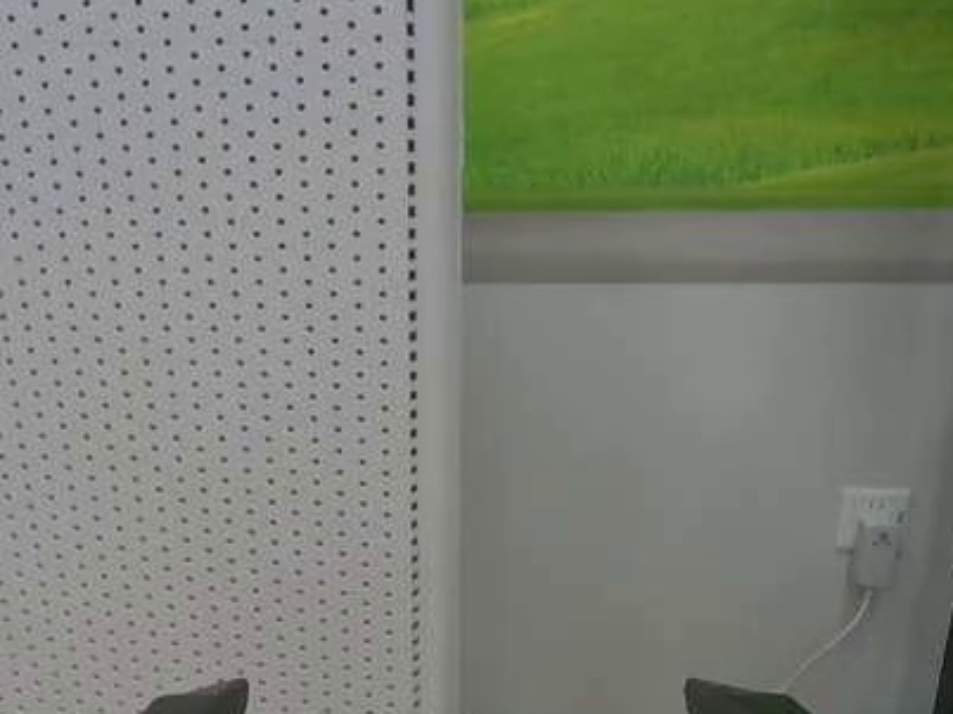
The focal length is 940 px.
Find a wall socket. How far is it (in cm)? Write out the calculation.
Position in the image: (883, 506)
Opposite edges: (840, 518), (906, 518)
Apparent size = 906 − 840 = 66 px
True size ≈ 8.1 cm
Distance = focal length × true size ÷ apparent size = 940 × 8.1 ÷ 66 = 115.4 cm
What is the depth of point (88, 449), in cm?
68.9
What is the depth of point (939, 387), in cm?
113.3
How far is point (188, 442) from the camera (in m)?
0.681
